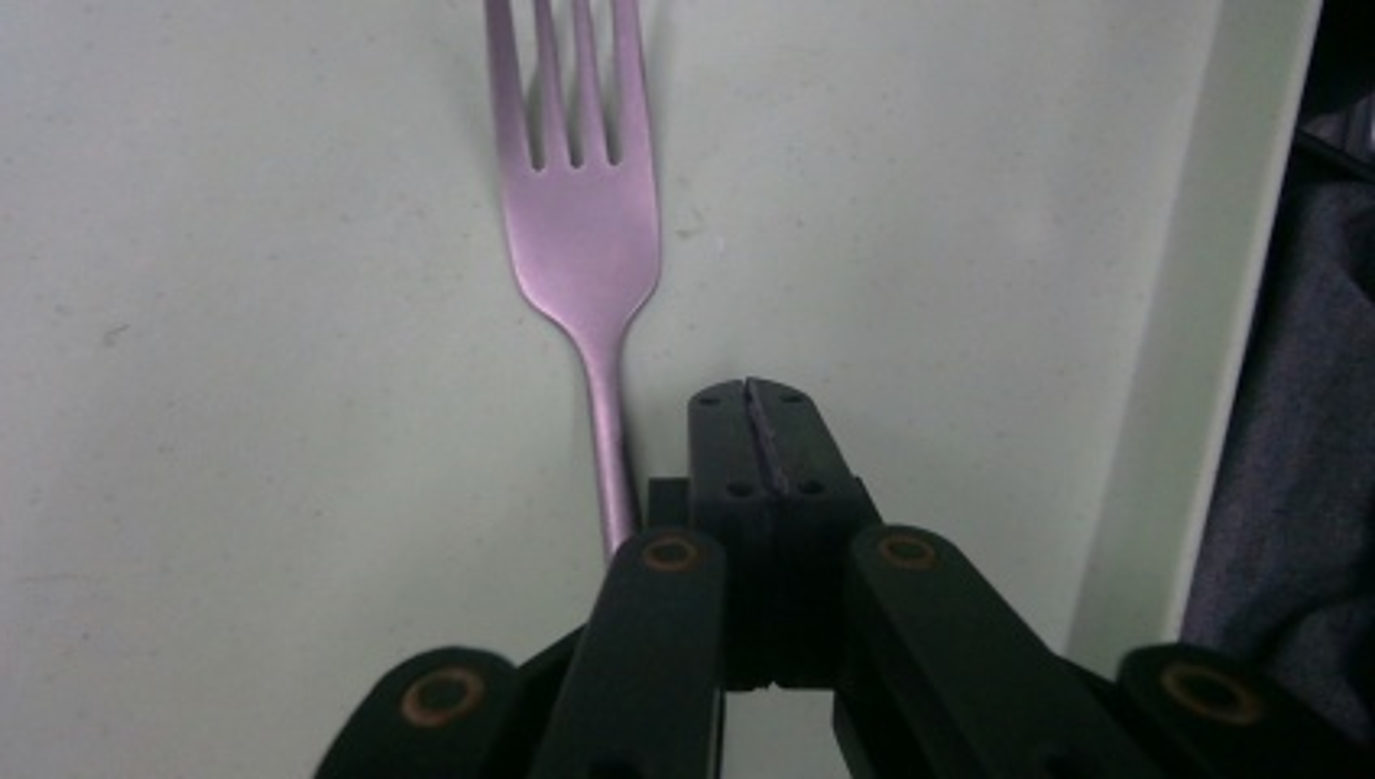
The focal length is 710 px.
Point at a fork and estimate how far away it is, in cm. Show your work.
Pixel: (578, 202)
Endpoints: (520, 282), (659, 267)
Apparent size = √((659 - 520)² + (282 - 267)²) = 140 px
Physical size ≈ 2.2 cm
Distance = focal length · physical size / apparent size = 710 · 2.2 / 140 = 11.2 cm
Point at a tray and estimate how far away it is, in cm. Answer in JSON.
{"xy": [971, 176], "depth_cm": 12.6}
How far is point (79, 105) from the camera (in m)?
0.10
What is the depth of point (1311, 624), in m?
0.18
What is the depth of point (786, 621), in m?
0.08
